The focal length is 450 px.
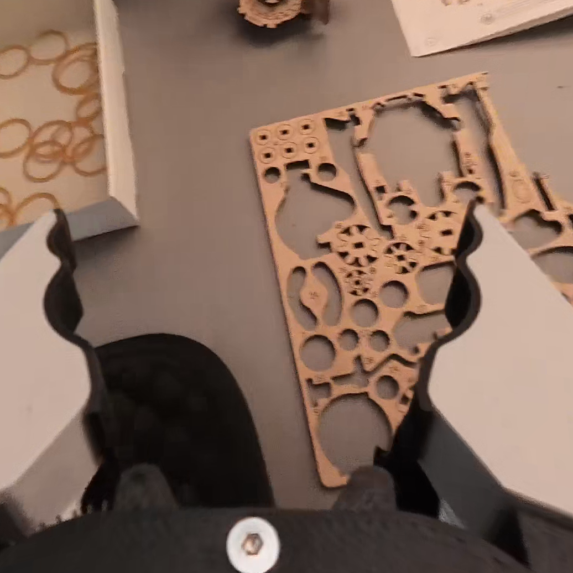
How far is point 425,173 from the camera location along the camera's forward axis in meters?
0.231

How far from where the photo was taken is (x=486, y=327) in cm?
8.7

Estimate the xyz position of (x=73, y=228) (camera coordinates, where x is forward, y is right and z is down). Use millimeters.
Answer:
(223, -110, -32)

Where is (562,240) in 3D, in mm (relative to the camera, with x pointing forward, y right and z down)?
(210, 127, -23)

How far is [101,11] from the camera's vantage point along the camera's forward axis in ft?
0.802

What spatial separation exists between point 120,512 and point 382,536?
1.22 inches

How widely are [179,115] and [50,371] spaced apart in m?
0.217

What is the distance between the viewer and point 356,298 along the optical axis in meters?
0.212

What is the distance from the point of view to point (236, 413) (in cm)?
19.4

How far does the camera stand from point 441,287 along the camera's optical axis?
0.702ft

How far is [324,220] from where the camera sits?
0.229 meters

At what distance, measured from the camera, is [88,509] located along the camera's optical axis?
0.185 meters

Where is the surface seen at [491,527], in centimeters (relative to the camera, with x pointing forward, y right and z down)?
(6.7, 2.8, 3.2)

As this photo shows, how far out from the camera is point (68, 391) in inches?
2.89
